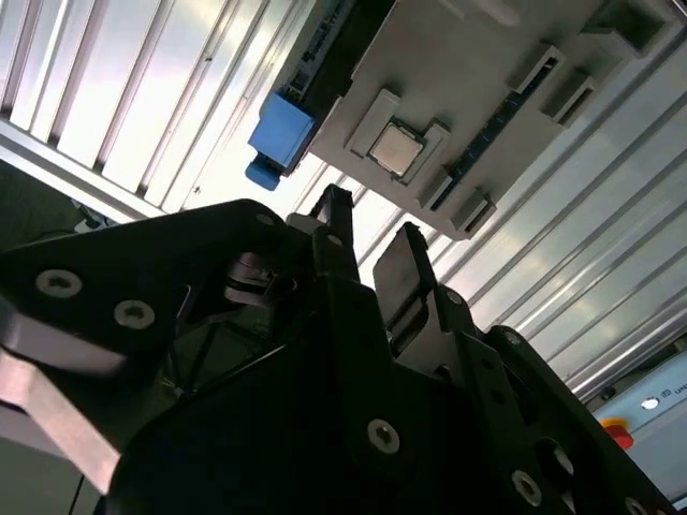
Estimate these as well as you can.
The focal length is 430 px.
what depth is the spot at pixel column 298, row 450 at
[A] 0.177m
[B] 0.066m
[C] 0.108m

[B] 0.066m

Tell me the distance from the viewpoint to the spot at pixel column 536, row 61.
[A] 0.186m
[B] 0.293m

[B] 0.293m

Is the spot at pixel column 672, row 196 out past 0.28m from the camera?
[A] Yes
[B] No

[A] Yes

From the camera's point of view, which is nearer: the spot at pixel column 252, row 121 or the spot at pixel column 433, row 325?
[A] the spot at pixel column 433, row 325
[B] the spot at pixel column 252, row 121

[A] the spot at pixel column 433, row 325

At what distance from the camera does the spot at pixel column 208, row 90 appear?
[A] 0.152m
[B] 0.334m

[B] 0.334m

How far is the spot at pixel column 330, row 241 from where the picture was taken?
[A] 0.229m
[B] 0.119m
[C] 0.442m
[D] 0.853m

[B] 0.119m

What is the Euclidean distance between the spot at pixel column 672, row 196 and the spot at pixel column 433, row 325?
[A] 0.750m
[B] 0.368m

[B] 0.368m

Report the point-to-point distance between the spot at pixel column 298, row 450 and the spot at pixel column 252, row 121.
[A] 0.317m
[B] 0.634m

[A] 0.317m

